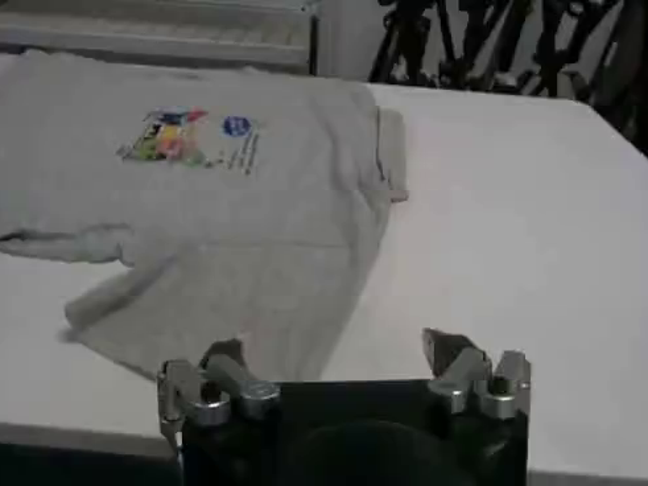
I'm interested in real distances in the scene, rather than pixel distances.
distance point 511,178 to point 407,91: 266 mm
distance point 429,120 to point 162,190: 364 mm
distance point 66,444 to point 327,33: 1374 mm
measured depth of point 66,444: 247 mm
